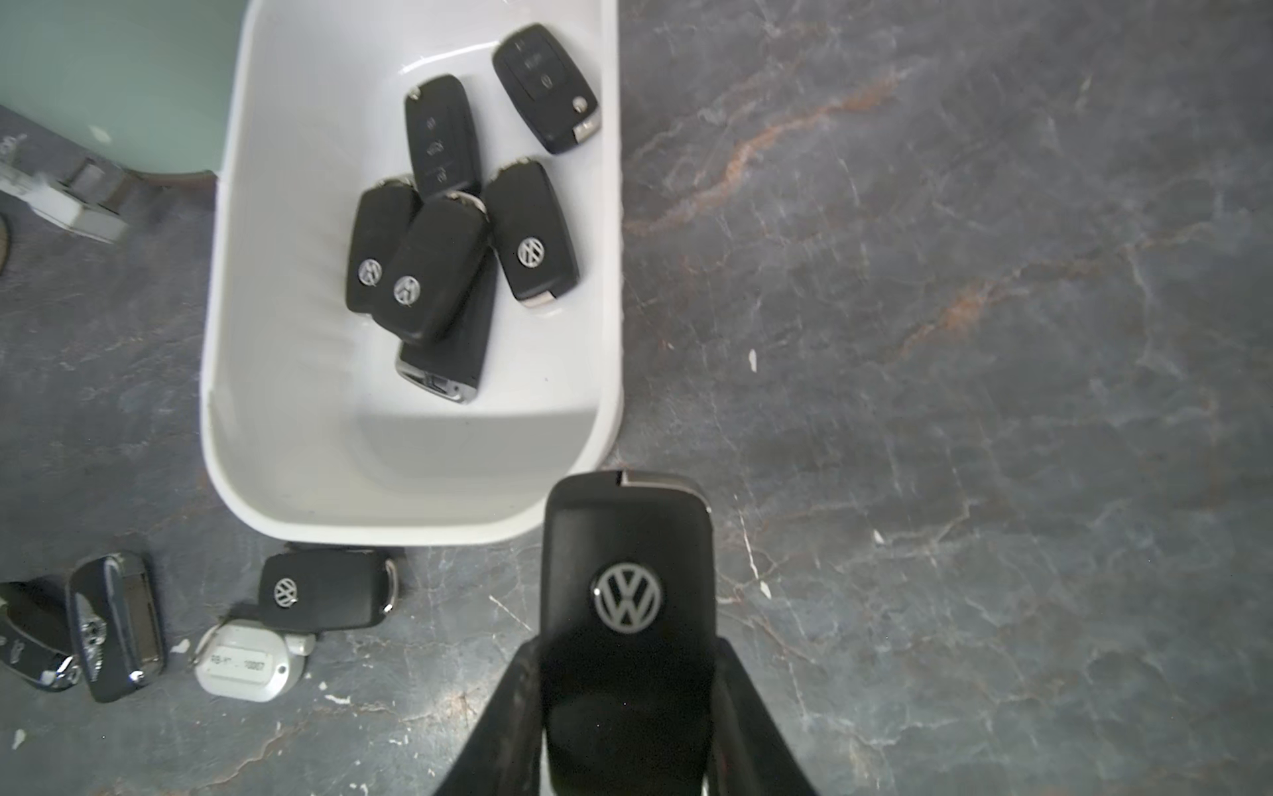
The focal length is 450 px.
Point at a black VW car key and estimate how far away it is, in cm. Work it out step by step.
Pixel: (324, 590)
Edges: (258, 590), (397, 590)
Size in pixels = 397 - 258 = 139 px
Actual size: about 6.8 cm
Distance from the camera = focal length * actual size / size in pixels = 450 * 6.8 / 139 = 22.0 cm
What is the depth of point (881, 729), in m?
0.169
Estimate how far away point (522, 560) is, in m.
0.204
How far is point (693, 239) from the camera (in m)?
0.209
